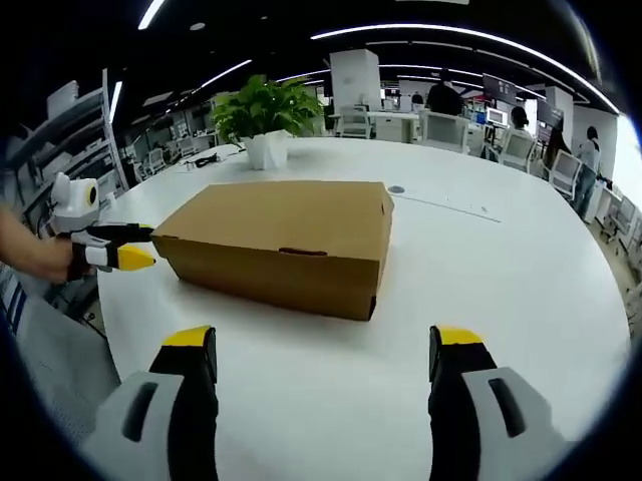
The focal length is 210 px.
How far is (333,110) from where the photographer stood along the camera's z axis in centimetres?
469.0

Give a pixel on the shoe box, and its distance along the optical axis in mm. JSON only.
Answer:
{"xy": [281, 241], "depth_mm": 179}

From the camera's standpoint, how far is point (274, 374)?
166 millimetres

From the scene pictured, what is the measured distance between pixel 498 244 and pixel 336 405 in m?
0.34

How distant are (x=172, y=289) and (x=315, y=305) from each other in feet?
0.77

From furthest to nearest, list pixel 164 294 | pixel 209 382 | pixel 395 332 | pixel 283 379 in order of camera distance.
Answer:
pixel 164 294 > pixel 395 332 > pixel 283 379 > pixel 209 382

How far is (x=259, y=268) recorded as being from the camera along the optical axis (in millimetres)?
191

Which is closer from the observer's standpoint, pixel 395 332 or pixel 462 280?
pixel 395 332

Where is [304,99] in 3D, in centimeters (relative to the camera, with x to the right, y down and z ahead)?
(-5.8, -45.0, 58.6)

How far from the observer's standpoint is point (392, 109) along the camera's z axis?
4.26 metres

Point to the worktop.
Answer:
[503,291]

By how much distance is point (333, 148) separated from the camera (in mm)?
838

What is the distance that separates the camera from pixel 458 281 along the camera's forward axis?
22.8 cm

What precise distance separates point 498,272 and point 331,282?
0.827ft

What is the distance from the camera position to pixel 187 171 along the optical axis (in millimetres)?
925

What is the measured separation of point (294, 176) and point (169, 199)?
18.75 inches

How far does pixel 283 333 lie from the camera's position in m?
0.20

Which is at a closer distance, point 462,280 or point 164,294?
point 462,280

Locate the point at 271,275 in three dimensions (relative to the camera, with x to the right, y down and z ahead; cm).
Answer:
(-4.8, 3.6, 19.2)
